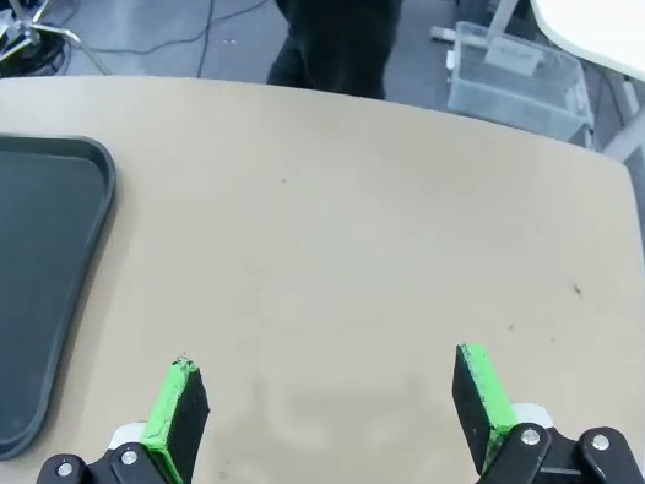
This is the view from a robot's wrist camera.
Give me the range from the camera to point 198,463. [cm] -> 24.5
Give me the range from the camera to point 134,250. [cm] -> 30.4
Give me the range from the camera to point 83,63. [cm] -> 158.8
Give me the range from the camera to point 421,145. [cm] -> 34.4
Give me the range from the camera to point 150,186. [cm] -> 32.5
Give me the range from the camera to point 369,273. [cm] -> 29.9
